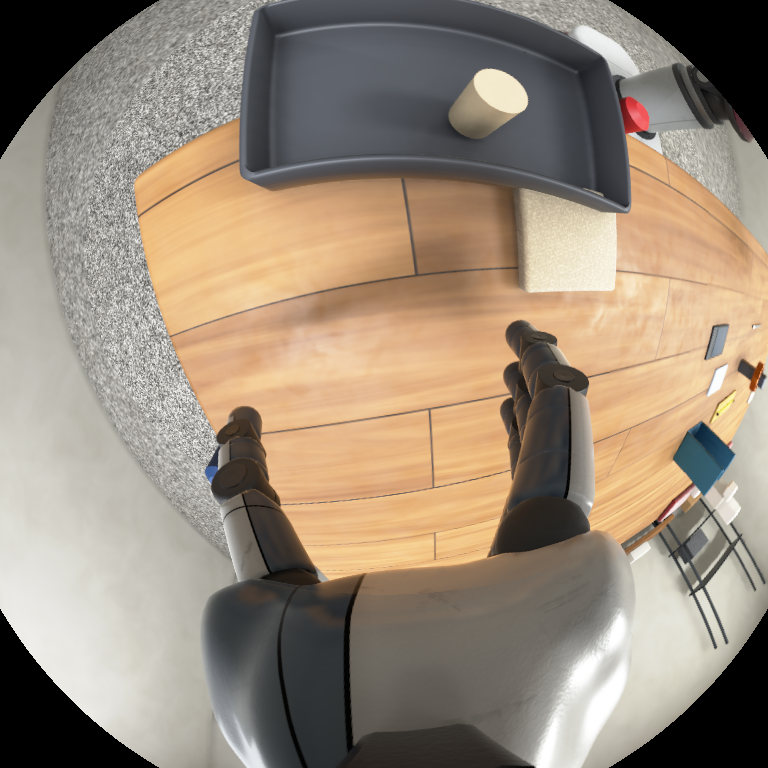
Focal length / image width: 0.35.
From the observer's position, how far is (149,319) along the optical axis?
91.2cm

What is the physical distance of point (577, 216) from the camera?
15.6 centimetres

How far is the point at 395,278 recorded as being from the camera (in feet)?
0.658

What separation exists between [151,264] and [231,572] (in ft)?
10.337

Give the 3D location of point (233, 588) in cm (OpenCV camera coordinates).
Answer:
(-2.8, 3.8, 3.4)

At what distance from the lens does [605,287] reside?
0.188m

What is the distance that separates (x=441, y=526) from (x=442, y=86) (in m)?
0.540

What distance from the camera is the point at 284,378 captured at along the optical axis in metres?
0.237

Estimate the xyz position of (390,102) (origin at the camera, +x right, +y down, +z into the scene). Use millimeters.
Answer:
(5, -212, 121)

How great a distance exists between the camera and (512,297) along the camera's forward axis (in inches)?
8.33

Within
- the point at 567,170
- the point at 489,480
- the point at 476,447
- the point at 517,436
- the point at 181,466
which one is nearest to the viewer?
the point at 517,436

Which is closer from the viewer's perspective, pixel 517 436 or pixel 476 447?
pixel 517 436

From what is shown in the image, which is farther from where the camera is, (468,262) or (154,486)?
(154,486)

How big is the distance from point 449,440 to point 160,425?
5.606 feet

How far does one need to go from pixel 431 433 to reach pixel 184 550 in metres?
2.582

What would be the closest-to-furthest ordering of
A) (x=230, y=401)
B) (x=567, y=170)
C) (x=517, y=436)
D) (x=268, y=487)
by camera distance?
1. (x=268, y=487)
2. (x=517, y=436)
3. (x=567, y=170)
4. (x=230, y=401)

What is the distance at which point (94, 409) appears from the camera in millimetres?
1033

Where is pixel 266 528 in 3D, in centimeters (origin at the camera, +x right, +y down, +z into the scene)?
(-3.4, 4.2, 6.5)

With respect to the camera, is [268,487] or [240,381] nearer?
[268,487]

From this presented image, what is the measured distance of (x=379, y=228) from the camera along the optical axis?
18.0 centimetres

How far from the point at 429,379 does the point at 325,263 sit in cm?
13.8

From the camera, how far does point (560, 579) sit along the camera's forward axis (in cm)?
2.3

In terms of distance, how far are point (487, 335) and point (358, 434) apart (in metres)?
0.161
